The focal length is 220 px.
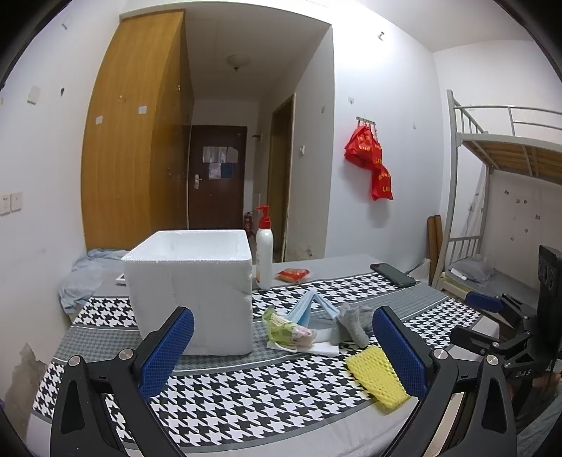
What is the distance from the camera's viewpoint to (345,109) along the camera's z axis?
53.63 inches

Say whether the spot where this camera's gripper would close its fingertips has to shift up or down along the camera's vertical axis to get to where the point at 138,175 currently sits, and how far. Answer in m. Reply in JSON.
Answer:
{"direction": "up", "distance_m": 0.491}

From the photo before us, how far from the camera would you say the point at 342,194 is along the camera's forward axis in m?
1.552

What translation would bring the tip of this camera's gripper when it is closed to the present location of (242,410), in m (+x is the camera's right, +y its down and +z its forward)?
(-0.048, 0.167, 0.073)

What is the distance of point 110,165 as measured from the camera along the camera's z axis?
1039 millimetres

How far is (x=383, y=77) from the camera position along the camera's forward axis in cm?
136.6

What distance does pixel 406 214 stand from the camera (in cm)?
185.2

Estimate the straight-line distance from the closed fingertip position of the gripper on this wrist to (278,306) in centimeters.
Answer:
33.5

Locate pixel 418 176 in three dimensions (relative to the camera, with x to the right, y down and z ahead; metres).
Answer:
(1.374, -0.691, 1.794)

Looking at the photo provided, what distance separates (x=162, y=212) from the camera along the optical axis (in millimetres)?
1636

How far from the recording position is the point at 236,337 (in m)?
0.287

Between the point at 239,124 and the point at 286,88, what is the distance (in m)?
1.589

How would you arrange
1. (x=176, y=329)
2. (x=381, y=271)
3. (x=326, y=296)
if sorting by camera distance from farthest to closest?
1. (x=381, y=271)
2. (x=326, y=296)
3. (x=176, y=329)

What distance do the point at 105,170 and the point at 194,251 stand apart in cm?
132.2

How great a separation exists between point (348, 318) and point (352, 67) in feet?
6.233

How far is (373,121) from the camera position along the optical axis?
146.1cm

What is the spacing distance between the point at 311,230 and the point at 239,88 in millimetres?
2753

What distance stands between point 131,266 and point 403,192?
6.873ft

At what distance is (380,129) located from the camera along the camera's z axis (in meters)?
1.505

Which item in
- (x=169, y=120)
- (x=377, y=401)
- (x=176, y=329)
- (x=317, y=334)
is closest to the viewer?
(x=176, y=329)

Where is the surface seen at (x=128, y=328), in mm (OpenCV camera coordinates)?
(-291, 159, 311)

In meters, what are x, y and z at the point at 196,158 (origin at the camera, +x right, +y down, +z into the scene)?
(-1.525, -1.543, 3.420)

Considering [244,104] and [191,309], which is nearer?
[191,309]

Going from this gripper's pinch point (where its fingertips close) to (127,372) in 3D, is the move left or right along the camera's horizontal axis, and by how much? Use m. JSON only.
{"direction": "left", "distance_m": 0.055}

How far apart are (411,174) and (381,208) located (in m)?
0.551

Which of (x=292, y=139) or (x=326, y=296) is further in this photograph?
(x=292, y=139)
